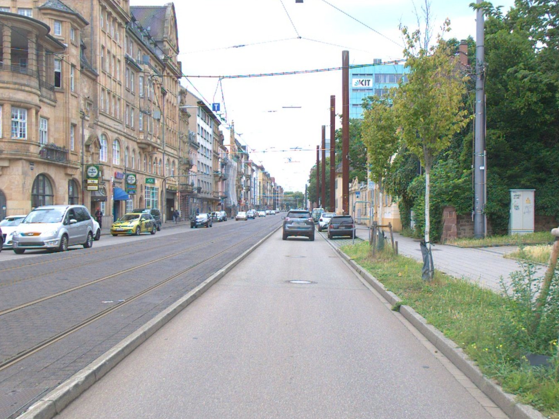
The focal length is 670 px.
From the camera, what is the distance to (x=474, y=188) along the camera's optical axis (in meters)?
30.2

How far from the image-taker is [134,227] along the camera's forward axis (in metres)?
44.2

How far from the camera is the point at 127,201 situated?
222 ft

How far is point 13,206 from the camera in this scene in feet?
132

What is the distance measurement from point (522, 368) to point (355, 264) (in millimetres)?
14063

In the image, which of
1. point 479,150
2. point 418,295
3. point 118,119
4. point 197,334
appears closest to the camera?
point 197,334

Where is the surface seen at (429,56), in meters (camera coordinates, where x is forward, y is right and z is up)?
(13.45, 3.00, 2.92)

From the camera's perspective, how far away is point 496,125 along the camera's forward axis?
104 feet

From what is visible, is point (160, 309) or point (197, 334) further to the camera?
point (160, 309)

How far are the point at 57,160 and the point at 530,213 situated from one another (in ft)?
100

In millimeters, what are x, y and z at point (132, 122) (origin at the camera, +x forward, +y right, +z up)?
(69186, -15021, 8455)

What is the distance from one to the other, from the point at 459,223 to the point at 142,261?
651 inches

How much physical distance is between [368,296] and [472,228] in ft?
62.4

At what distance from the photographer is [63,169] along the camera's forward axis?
47.1m

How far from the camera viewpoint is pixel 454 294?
38.2 ft

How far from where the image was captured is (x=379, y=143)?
20.7 metres

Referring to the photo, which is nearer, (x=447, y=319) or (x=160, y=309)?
(x=447, y=319)

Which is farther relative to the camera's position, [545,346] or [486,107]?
[486,107]

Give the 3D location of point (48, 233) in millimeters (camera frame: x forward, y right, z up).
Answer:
(24386, -8292, -809)

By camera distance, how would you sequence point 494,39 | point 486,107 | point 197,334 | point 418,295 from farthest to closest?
point 486,107 > point 418,295 > point 197,334 > point 494,39

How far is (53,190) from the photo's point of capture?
4586 cm

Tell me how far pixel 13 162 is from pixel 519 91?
2859cm

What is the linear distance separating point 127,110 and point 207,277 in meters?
55.2
